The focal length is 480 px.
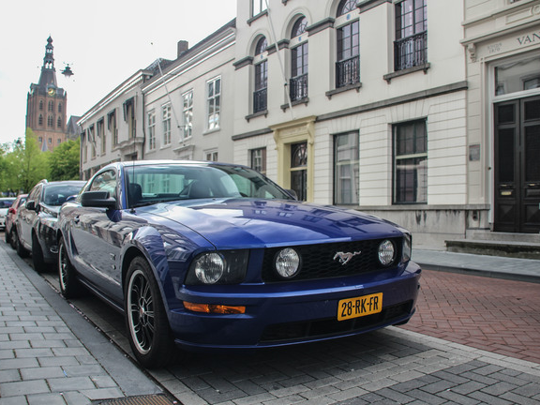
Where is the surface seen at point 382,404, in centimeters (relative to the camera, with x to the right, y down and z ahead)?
(63, 113, 270)

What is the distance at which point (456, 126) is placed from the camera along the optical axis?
12352 millimetres

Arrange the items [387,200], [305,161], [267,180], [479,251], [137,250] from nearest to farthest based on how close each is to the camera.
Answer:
[137,250] → [267,180] → [479,251] → [387,200] → [305,161]

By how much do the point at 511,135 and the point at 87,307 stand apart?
1017 centimetres

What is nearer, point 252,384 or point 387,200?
point 252,384

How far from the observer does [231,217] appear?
3295 millimetres

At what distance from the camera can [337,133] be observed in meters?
16.2

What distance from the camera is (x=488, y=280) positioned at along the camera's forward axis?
802cm

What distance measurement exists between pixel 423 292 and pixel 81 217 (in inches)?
181

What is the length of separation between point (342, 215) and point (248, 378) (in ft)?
4.47

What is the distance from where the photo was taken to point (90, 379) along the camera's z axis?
3.12 meters

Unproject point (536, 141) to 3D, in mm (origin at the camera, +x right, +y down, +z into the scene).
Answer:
(6096, -1403, 11000)

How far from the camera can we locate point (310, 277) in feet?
9.96

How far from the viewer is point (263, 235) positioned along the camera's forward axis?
9.77 feet

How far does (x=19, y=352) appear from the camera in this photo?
3.62 meters

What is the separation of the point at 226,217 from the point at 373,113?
12242 mm

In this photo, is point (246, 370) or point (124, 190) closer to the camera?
point (246, 370)

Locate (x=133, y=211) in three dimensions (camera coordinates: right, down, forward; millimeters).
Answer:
(-1125, 74, 3971)

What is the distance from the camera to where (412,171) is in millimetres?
13703

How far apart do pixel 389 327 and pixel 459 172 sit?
8.90 metres

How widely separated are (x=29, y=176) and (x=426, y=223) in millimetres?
58138

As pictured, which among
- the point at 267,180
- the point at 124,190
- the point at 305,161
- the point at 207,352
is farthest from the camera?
the point at 305,161

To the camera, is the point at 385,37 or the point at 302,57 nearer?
the point at 385,37
